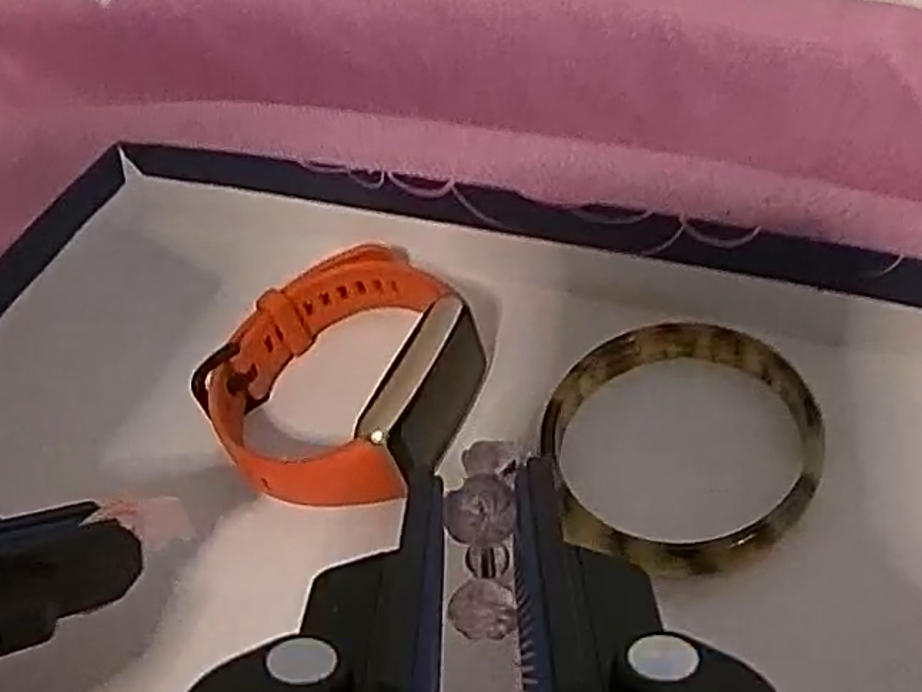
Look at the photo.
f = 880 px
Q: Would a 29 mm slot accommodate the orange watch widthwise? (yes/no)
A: No.
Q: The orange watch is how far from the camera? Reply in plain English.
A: The estimated depth of the orange watch from the camera is 183 mm.
